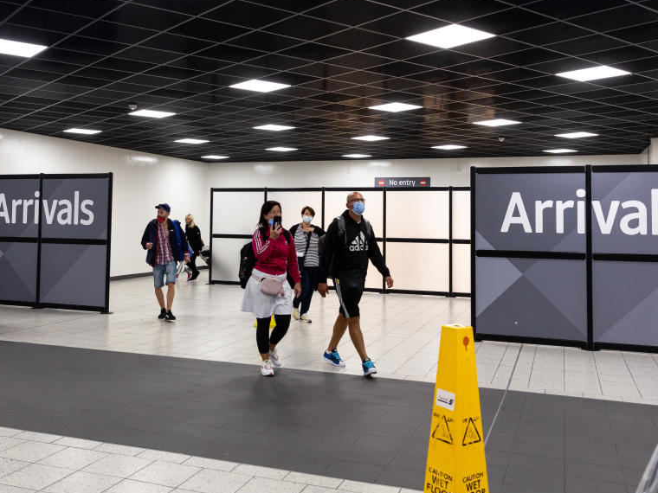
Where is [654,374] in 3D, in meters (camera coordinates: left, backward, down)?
(-3.26, -6.44, 1.28)

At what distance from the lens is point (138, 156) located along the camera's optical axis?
17351mm

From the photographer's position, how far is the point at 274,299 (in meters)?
5.93

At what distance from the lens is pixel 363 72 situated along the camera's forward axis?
852cm

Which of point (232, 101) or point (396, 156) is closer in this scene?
point (232, 101)

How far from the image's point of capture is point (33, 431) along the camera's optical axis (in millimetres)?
4306

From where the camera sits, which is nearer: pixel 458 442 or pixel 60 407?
pixel 458 442

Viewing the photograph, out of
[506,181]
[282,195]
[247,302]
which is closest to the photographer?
[247,302]

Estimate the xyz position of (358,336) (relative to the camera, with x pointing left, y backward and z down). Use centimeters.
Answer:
(-28, -613, 88)

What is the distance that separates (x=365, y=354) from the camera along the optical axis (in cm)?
614

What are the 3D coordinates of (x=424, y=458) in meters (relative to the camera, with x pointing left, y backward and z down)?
(-0.60, -3.96, 1.33)

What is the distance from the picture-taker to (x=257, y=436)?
430 centimetres

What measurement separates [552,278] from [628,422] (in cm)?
310

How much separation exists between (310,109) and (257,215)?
451 cm

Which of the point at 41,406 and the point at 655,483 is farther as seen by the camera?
the point at 41,406

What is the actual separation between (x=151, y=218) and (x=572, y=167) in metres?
12.7

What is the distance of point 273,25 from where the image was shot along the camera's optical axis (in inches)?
256

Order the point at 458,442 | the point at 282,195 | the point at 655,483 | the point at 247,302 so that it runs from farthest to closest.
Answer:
1. the point at 282,195
2. the point at 247,302
3. the point at 458,442
4. the point at 655,483

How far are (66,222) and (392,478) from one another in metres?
8.21

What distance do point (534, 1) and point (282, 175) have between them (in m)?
15.0

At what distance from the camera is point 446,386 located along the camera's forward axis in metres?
3.01

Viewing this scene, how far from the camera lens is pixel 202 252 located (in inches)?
704

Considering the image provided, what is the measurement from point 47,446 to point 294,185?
1638 cm
